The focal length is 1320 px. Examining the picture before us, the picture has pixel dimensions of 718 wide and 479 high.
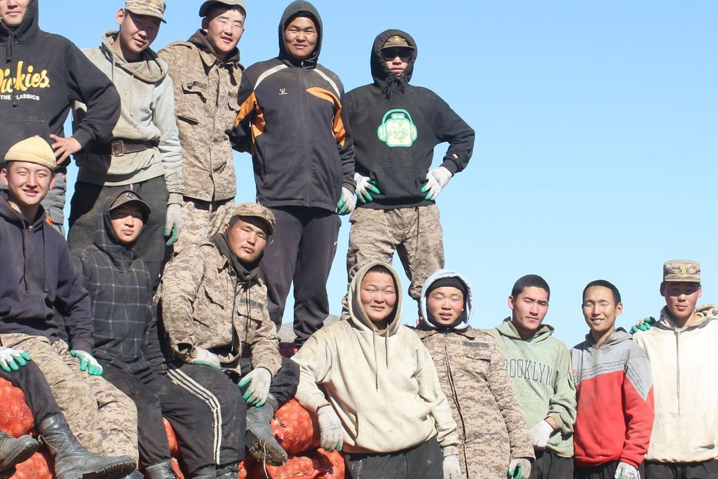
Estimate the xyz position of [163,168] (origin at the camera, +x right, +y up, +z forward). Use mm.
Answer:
(-1223, 443, 8250)

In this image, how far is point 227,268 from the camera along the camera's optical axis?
7291mm

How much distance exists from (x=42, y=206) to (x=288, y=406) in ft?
5.78

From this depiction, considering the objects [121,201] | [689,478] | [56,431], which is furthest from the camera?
[689,478]

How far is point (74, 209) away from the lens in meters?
8.19

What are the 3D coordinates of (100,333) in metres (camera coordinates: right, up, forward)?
(-1.35, -0.49, 6.89)

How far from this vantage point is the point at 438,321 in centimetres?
820

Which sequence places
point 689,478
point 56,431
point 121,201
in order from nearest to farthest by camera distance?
point 56,431, point 121,201, point 689,478

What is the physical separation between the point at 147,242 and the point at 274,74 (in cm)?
175

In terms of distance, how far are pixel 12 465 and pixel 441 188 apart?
454 centimetres

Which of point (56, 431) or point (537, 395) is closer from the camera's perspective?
point (56, 431)

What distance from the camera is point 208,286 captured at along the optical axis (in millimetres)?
7185

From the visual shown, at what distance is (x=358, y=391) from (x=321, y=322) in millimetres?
1377

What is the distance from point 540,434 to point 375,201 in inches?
82.7

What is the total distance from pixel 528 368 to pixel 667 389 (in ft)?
3.07

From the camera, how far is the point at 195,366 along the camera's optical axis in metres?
7.02

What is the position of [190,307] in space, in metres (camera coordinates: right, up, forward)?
(-0.91, -0.37, 7.09)

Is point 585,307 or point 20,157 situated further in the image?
point 585,307

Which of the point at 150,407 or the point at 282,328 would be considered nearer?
the point at 150,407

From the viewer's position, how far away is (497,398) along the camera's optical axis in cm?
806

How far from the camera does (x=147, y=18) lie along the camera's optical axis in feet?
27.4

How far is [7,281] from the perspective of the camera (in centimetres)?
638

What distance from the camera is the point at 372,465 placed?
750cm
